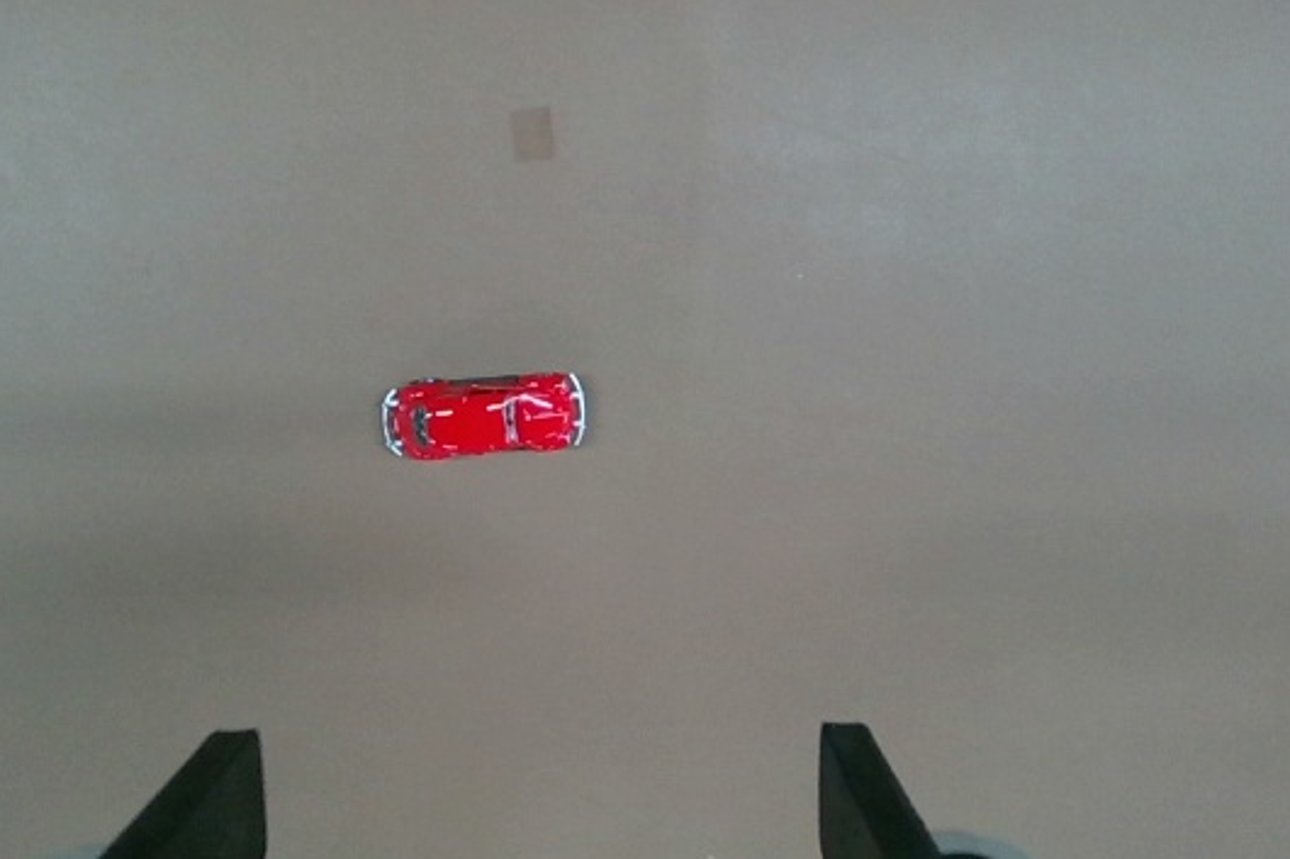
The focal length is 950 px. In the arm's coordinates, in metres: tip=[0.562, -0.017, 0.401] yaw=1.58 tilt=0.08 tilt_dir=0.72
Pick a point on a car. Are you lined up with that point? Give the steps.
Car: pixel (519, 412)
Going straight down, the gripper lands at: (552, 396)
Offset right in the picture ≈ -0.018 m
Offset up in the picture ≈ -0.007 m
Picture right, in the arm's axes = (cos(yaw), sin(yaw)) = (cos(1.58), sin(1.58)) = (-0.009, 1.000)
Picture up, in the arm's axes = (-sin(yaw), cos(yaw)) = (-1.000, -0.009)
Move = offset right × picture right + offset up × picture up = -0.018 × (-0.009, 1.000) + (-0.007) × (-1.000, -0.009) = (0.007, -0.018) m
Target = tip + move = (0.562, -0.017) + (0.007, -0.018) = (0.569, -0.035) m
Length of the move = √(0.007² + (-0.018)²) = 0.019 m
Lined up (within 0.02 m)? 0.019 < 0.02, so yes
